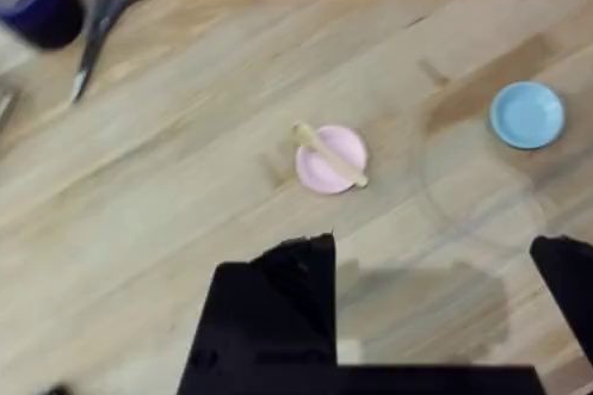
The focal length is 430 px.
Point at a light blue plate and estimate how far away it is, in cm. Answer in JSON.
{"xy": [527, 106], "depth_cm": 49.8}
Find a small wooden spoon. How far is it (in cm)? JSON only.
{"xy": [306, 136], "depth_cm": 50.8}
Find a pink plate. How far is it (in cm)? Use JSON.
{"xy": [321, 179], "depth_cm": 49.7}
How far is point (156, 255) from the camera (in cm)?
50.1
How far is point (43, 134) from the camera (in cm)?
53.9
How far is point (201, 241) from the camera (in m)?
0.50
